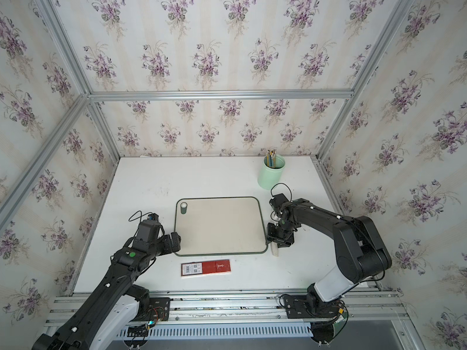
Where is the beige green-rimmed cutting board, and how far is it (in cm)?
(216, 226), 94.5 cm
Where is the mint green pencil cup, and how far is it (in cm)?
(271, 171), 98.8 cm
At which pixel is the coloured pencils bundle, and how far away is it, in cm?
(271, 155), 99.5 cm
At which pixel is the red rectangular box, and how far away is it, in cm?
(212, 267), 82.6 cm
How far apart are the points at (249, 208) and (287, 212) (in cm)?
31.8
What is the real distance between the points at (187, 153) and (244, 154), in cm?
33.7
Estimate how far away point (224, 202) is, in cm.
102.9
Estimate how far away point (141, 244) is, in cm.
62.2
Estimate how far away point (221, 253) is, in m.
0.863
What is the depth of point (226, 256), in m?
0.872
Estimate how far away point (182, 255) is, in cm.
85.3
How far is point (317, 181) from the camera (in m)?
1.129
